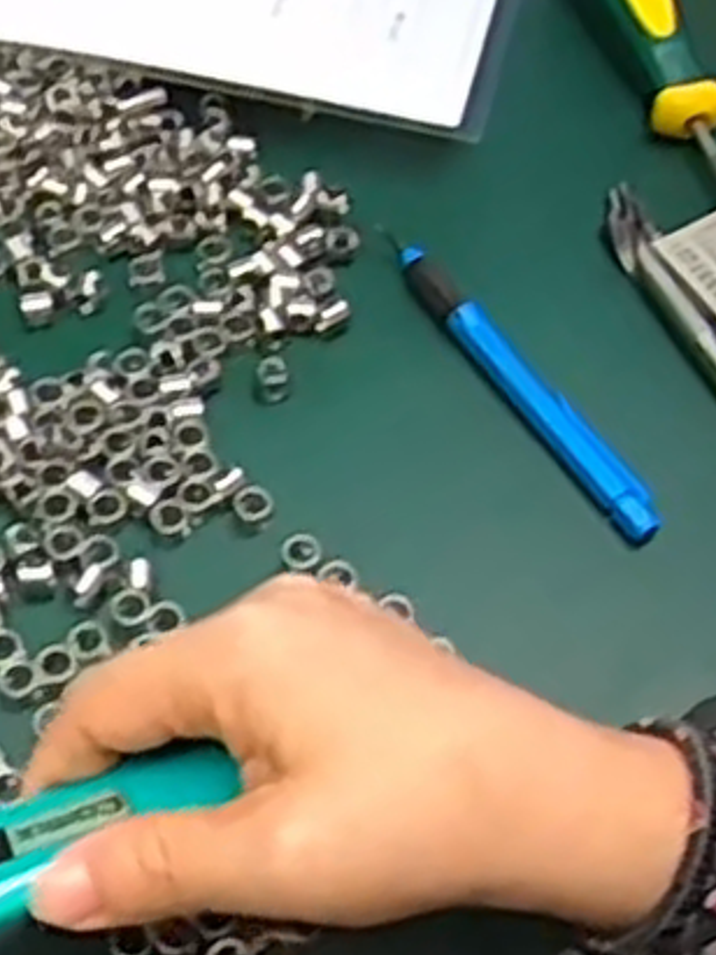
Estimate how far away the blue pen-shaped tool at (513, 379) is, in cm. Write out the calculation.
Edges: (400, 245), (654, 537)
Physical span parallel to the image plane ≈ 11.2 cm
Span in the image = √((654 − 400)² + (537 − 245)²) = 387 px
Focal length ≈ 1510 px
Depth = focal length × physical span ÷ span in the image = 1510 × 11.2 ÷ 387 = 43.7 cm
